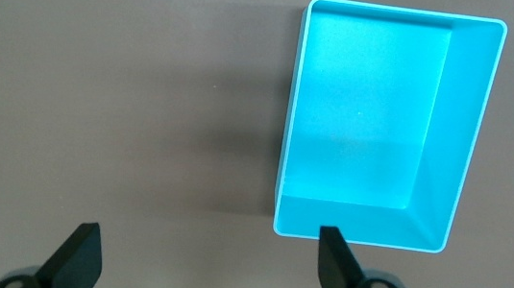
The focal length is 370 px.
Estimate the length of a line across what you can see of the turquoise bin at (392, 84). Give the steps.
Real size ≈ 24.4 cm
Edges: (288, 112), (476, 140)
Apparent size = √((476 − 288)² + (140 − 112)²) = 190 px
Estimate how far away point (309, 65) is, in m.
0.553
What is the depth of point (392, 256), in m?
0.627
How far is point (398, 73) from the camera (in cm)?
55.2
